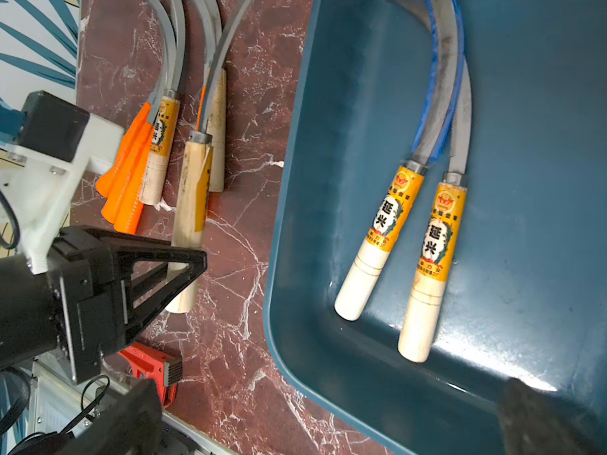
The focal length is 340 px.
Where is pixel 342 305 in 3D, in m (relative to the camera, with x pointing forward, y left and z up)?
(0.292, -0.034, -0.061)

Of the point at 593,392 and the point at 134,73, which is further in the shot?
the point at 134,73

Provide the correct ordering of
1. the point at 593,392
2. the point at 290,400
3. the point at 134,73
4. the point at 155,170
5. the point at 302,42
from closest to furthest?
1. the point at 593,392
2. the point at 302,42
3. the point at 290,400
4. the point at 155,170
5. the point at 134,73

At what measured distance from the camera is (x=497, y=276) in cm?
24.5

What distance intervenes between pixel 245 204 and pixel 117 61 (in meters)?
0.312

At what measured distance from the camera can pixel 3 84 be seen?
55.5 centimetres

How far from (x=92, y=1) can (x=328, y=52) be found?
484mm

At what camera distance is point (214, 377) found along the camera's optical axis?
0.417 m

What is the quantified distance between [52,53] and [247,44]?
445 millimetres

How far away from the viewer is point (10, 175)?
0.197 m

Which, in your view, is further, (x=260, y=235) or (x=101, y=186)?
(x=101, y=186)

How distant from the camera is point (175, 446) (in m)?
0.442

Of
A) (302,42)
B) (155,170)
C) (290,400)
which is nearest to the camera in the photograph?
(302,42)

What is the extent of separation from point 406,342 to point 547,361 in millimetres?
96

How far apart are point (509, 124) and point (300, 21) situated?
21.7 centimetres

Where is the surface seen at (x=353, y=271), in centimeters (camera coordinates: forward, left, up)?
(28.5, -4.3, -3.3)

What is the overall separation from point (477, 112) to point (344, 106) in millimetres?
107

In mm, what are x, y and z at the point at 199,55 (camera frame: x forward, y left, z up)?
(408, 124, 195)

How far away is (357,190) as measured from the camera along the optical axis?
29.8 centimetres

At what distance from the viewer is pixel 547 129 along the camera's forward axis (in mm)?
222

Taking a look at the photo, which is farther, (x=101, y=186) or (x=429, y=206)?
(x=101, y=186)

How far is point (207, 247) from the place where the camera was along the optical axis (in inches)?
16.33

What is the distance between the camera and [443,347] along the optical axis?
27.0cm
